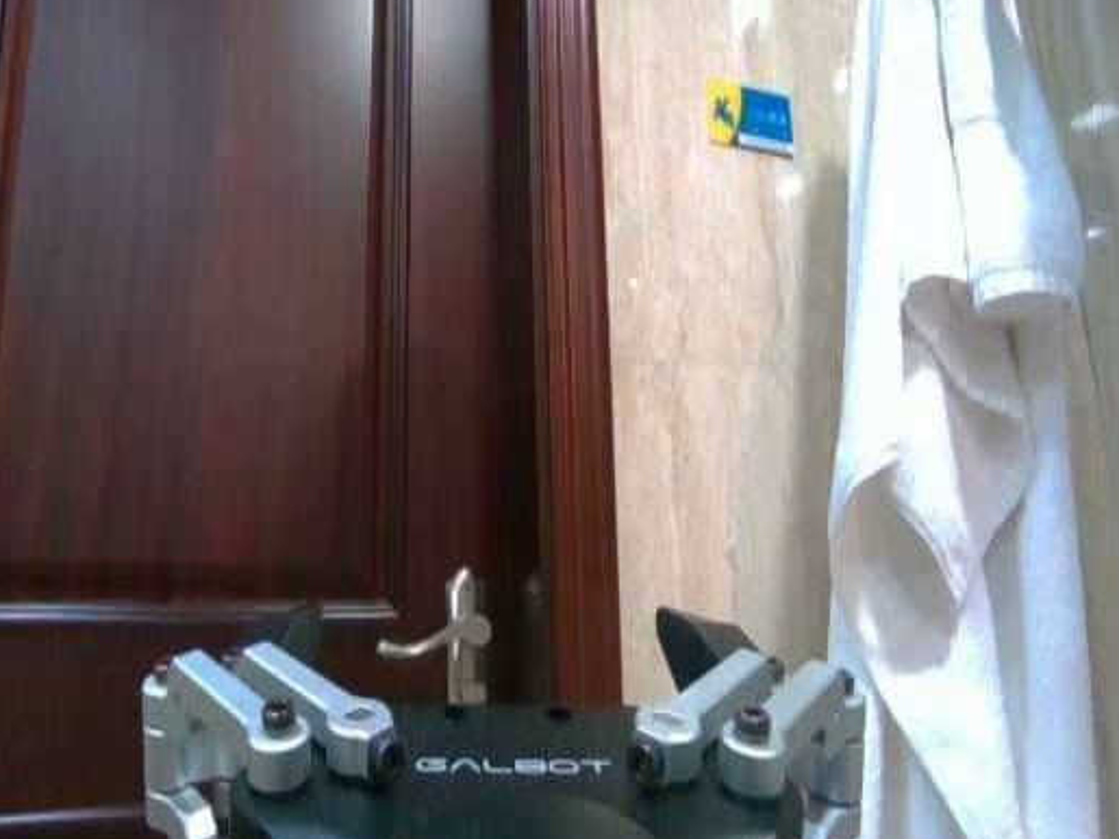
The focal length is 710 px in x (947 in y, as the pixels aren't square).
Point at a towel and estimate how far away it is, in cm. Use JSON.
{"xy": [959, 631], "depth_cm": 61.6}
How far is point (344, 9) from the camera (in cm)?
82.4
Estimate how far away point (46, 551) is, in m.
0.634
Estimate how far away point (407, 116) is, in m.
0.823
